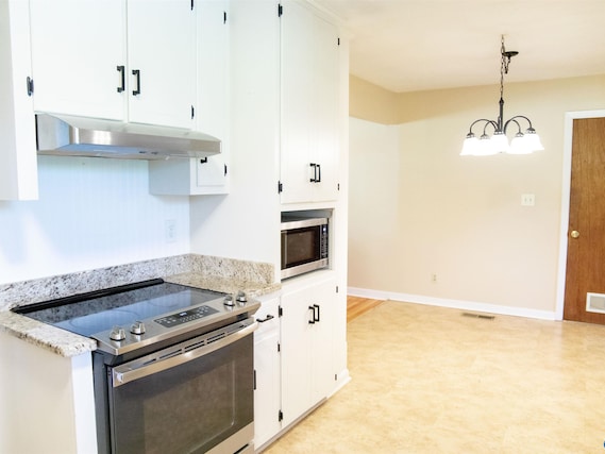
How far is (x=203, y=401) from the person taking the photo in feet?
6.27

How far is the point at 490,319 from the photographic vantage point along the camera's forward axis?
4.79 metres

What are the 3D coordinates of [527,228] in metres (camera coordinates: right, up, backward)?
(2.37, -0.01, -4.79)

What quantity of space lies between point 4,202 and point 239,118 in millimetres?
1145

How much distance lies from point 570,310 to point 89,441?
4.67 m

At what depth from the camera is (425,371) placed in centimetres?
348

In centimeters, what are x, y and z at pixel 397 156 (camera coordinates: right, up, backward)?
(113, 84, -546)

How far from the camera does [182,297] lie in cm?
218

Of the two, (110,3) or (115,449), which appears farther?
(110,3)

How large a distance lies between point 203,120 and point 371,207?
3.64 metres

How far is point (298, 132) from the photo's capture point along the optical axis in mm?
2533

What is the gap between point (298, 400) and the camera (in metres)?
2.63

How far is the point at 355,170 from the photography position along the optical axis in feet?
18.8

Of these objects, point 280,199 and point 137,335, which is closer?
point 137,335

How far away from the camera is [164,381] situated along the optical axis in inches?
67.9

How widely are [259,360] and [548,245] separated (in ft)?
12.1

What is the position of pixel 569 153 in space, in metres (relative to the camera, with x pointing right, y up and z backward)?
(2.67, 0.73, -4.56)

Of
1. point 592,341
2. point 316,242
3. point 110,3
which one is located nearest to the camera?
point 110,3

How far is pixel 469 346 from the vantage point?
4.03 metres

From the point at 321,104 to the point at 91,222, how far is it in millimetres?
1436

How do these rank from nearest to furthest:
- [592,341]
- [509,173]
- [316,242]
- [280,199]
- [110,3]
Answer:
[110,3] → [280,199] → [316,242] → [592,341] → [509,173]

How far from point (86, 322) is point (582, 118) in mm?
4725
